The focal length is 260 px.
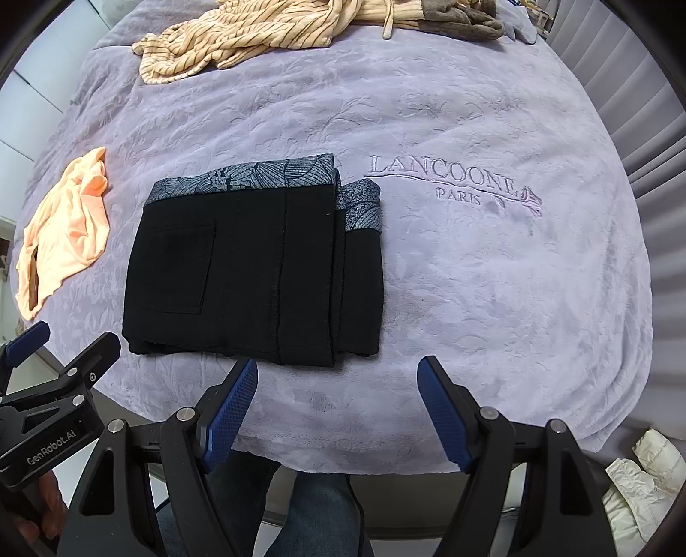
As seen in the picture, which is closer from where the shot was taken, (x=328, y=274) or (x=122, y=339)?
(x=328, y=274)

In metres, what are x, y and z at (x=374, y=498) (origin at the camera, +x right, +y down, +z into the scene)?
(0.146, 0.853, 0.813)

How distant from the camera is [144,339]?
23.4 cm

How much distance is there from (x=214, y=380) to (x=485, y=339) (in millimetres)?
295

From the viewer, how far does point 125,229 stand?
303mm

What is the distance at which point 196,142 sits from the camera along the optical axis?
1.042 feet

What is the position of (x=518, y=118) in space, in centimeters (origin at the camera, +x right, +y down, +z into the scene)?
(29.4, -28.0, 28.5)

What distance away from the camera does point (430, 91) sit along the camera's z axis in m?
0.299

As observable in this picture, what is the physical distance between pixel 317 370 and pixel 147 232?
25.2 cm

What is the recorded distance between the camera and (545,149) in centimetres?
28.0

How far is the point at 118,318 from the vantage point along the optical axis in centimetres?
28.0

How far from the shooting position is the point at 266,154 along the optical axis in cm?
30.4

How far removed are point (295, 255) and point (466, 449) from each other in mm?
194

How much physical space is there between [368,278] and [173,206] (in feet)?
0.748

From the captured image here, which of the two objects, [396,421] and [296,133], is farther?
[296,133]

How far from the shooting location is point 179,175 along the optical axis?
312 mm

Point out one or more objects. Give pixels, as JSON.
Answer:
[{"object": "white jacket", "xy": [643, 484]}]
